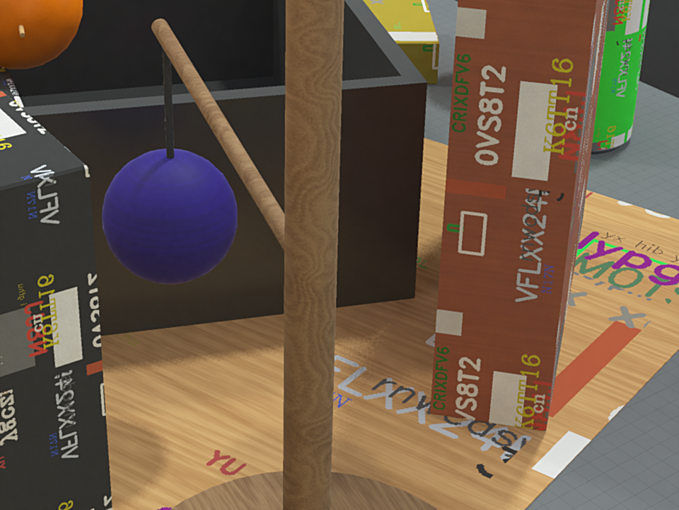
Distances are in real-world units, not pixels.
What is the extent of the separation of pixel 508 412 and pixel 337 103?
253 mm

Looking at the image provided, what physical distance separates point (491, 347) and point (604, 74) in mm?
293

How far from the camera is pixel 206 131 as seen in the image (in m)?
0.676

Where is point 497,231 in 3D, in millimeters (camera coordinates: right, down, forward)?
(66, -10, 612)

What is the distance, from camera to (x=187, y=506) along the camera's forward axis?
584 mm

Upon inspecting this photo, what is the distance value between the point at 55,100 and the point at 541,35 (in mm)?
464

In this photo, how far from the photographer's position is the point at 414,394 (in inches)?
26.72

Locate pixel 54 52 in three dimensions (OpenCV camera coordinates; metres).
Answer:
(-0.155, -0.110, 0.799)

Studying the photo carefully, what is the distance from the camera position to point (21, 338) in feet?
1.386

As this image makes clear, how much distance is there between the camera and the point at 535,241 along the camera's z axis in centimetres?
61.0

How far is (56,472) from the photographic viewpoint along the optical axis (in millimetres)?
452

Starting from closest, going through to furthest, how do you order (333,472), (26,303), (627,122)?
(26,303)
(333,472)
(627,122)

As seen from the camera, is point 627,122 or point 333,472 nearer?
point 333,472

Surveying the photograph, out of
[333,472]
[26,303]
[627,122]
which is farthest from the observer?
[627,122]

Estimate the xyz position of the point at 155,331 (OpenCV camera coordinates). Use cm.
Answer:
(-9.1, 3.7, 72.0)

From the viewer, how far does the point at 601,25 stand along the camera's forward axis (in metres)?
0.674

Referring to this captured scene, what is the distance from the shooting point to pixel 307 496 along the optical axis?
51.5 cm

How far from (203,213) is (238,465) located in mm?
114

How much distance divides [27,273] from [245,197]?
11.40 inches

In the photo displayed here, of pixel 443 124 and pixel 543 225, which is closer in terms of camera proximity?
pixel 543 225

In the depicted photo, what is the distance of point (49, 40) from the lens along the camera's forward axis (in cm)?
78.7

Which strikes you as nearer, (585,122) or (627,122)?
(585,122)

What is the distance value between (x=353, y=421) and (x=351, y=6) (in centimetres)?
24.0
